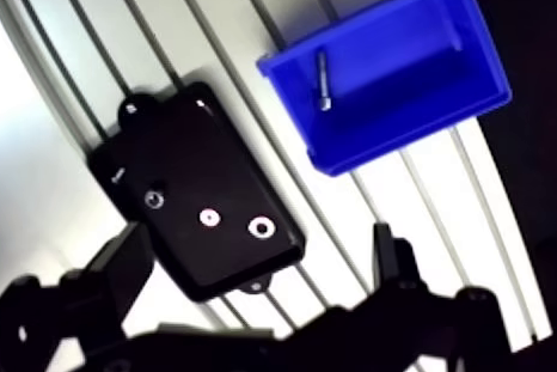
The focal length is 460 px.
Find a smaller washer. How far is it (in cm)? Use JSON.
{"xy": [259, 226], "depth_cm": 44.7}
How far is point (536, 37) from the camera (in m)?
1.270
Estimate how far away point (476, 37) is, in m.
0.314
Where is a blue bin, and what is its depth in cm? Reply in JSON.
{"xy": [416, 72], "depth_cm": 38.8}
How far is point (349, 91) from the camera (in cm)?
39.5
